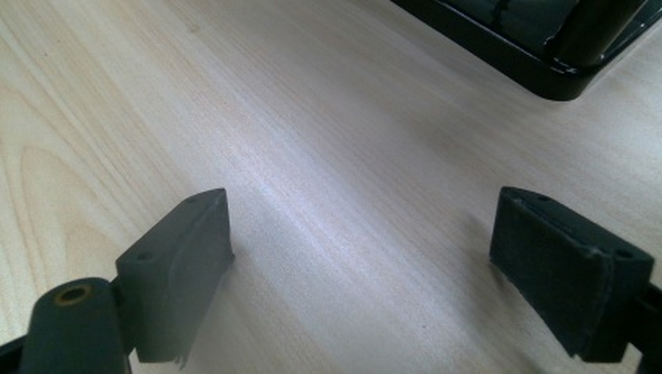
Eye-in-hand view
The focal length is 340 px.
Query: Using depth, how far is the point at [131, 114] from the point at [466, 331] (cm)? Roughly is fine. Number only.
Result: 14
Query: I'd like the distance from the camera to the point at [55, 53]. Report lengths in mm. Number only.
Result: 149
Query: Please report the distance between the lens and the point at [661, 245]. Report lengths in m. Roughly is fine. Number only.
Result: 0.10
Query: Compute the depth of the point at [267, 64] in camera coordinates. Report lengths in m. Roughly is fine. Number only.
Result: 0.14
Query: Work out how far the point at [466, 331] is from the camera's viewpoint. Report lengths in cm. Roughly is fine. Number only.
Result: 9
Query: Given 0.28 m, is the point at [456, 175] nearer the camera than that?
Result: yes
